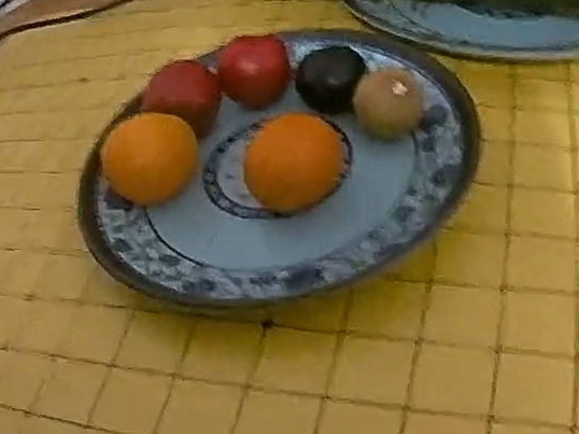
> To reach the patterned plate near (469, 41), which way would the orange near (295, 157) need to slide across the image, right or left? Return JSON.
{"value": "right"}
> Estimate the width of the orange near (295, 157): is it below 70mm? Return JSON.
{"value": true}
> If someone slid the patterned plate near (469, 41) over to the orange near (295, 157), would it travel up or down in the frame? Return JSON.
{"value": "down"}
